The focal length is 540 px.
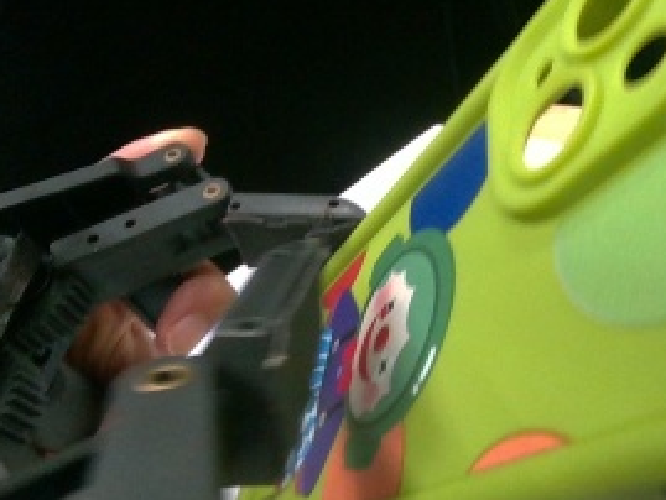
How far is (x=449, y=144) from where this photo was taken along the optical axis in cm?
10.4

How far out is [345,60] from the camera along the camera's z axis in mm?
1256

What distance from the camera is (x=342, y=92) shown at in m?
1.275

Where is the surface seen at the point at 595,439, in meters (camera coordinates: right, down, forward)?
(0.024, 0.017, 0.046)

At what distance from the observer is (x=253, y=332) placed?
85mm

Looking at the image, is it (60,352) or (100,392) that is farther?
(100,392)

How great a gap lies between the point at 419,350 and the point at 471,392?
23mm

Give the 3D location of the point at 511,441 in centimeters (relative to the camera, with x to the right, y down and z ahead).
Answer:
(1.9, 2.1, 5.6)

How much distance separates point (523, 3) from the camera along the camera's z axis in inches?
54.24

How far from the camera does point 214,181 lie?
0.507 feet

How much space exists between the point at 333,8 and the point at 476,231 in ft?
4.081

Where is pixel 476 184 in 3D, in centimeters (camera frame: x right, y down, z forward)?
(2.3, -1.1, 8.5)

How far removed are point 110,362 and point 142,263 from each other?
50mm

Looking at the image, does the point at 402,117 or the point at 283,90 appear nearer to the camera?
the point at 283,90

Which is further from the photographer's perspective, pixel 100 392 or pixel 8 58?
pixel 8 58

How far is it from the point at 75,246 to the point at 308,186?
3.773ft

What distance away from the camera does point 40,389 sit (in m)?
0.136

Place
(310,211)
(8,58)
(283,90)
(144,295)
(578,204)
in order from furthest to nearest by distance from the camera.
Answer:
1. (283,90)
2. (8,58)
3. (144,295)
4. (310,211)
5. (578,204)

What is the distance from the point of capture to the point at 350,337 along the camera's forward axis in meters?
0.118

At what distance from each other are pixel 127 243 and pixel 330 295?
0.054 m

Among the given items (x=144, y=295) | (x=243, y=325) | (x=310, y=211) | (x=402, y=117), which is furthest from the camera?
(x=402, y=117)

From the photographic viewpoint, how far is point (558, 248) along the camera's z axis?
0.197 ft

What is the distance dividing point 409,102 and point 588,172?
141.0 cm
